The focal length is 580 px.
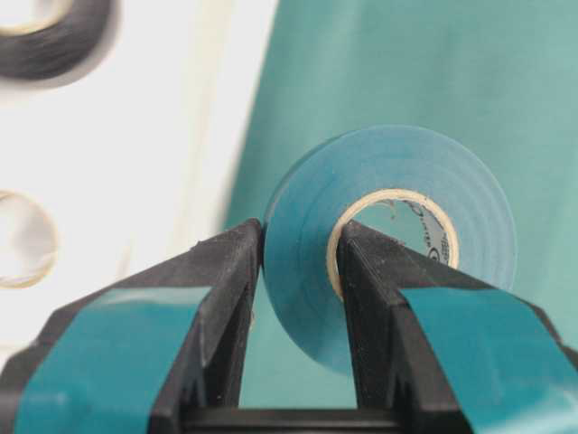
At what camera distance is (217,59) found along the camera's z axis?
22.1 centimetres

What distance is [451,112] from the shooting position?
0.24 m

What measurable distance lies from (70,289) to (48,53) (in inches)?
3.28

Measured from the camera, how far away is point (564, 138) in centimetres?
24.7

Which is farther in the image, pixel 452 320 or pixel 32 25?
pixel 32 25

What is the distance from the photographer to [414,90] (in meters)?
0.24

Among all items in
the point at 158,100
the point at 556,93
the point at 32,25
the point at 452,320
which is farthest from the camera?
the point at 556,93

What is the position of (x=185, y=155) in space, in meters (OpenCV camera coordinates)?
(-0.036, -0.022, 0.219)

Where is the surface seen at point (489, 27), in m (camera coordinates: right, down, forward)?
(0.088, -0.078, 0.240)

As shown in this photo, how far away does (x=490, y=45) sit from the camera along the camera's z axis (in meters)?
0.24

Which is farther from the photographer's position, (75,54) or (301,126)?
(301,126)

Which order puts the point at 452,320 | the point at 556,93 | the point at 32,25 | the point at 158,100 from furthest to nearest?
1. the point at 556,93
2. the point at 158,100
3. the point at 32,25
4. the point at 452,320

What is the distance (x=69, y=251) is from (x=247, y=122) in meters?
0.08

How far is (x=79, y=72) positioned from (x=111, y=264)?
0.236ft

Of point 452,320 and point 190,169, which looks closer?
point 452,320

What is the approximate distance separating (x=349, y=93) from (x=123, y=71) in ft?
0.29

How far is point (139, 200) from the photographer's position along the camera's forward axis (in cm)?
22.5

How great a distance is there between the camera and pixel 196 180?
0.21 metres

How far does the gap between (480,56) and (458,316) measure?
0.19 meters

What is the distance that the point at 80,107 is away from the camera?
220 millimetres

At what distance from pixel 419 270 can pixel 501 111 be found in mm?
165

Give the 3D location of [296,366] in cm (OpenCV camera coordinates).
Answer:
(0.7, 6.4, 23.9)

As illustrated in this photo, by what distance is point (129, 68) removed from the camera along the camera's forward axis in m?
0.22
